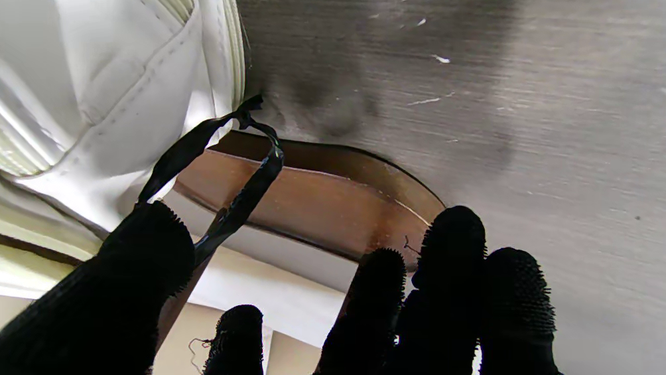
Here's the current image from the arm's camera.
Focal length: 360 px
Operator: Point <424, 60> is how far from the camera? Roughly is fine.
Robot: 4 inches
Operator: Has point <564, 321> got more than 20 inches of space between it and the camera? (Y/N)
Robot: N
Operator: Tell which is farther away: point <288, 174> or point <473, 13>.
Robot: Point <288, 174>
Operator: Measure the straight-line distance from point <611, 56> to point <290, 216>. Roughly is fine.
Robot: 7 inches
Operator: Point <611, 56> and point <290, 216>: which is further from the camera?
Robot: Point <290, 216>
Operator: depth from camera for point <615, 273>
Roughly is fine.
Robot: 6 inches
